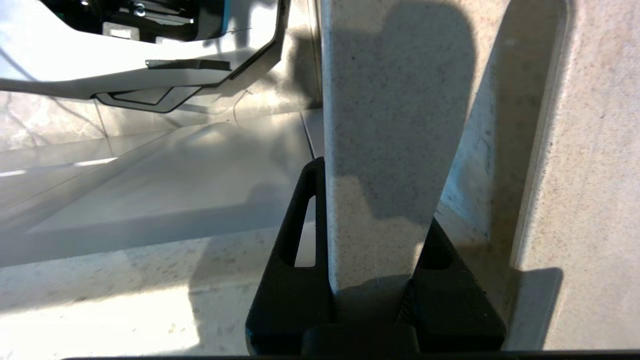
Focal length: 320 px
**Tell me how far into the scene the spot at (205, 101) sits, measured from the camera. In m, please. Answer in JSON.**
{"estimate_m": 0.87}

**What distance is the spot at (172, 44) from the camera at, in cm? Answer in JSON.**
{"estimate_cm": 62}

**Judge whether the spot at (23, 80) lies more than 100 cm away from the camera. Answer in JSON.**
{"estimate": false}

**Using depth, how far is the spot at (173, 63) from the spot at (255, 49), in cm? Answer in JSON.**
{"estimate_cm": 16}

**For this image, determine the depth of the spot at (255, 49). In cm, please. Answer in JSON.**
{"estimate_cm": 64}

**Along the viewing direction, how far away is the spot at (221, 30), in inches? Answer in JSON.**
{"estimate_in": 24}

